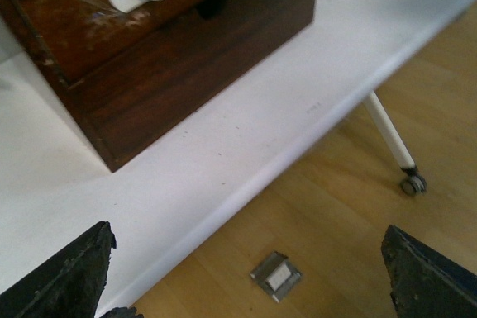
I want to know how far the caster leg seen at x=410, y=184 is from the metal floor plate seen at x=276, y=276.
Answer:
Somewhere around 0.577 metres.
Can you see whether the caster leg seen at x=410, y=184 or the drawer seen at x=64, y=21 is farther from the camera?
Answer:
The caster leg.
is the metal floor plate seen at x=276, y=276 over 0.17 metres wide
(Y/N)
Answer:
N
